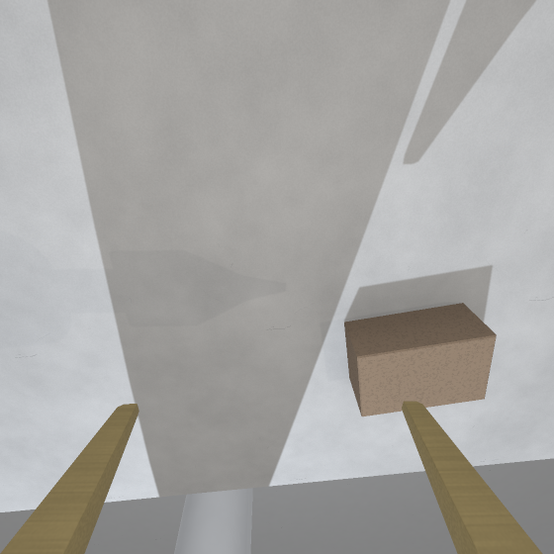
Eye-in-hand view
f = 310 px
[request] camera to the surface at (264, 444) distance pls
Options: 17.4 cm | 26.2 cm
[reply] 26.2 cm
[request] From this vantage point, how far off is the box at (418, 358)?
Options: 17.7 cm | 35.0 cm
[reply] 17.7 cm
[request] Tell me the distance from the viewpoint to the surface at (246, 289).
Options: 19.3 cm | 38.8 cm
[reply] 19.3 cm
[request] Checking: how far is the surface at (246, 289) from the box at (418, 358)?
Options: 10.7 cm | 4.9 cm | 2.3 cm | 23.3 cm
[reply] 10.7 cm
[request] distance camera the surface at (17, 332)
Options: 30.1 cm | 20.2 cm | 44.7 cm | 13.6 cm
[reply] 20.2 cm
